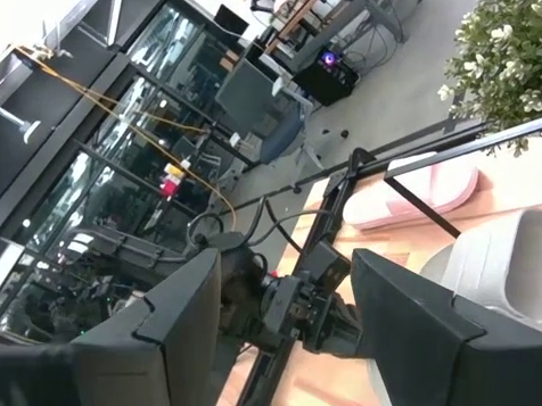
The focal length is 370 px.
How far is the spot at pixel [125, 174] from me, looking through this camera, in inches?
roughly 151.2 inches
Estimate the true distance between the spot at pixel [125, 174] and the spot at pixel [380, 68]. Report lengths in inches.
roughly 106.5 inches
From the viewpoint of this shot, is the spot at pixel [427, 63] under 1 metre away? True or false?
false
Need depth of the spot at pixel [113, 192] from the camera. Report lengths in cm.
roughly 379.4 centimetres
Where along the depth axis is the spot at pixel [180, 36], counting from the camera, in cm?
roughly 402.6 centimetres
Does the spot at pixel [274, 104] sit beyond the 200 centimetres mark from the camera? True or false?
true
